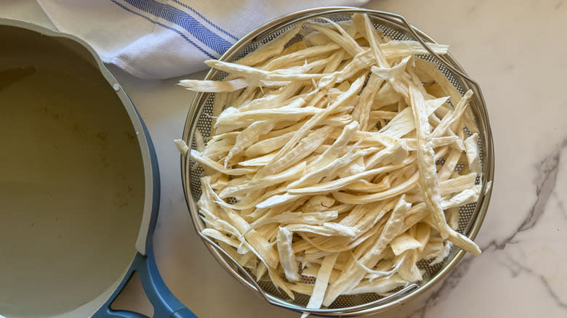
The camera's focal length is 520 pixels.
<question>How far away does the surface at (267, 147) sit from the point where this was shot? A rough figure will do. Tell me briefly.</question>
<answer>Roughly 0.39 metres from the viewpoint.</answer>
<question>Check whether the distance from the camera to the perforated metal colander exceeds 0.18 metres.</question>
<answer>Yep.</answer>
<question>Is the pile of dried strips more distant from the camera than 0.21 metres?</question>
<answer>Yep.</answer>
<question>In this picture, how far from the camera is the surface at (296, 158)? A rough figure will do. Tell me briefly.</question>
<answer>Roughly 0.39 metres from the viewpoint.</answer>
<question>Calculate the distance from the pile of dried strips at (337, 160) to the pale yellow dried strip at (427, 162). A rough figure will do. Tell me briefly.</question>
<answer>About 0.06 metres apart.</answer>
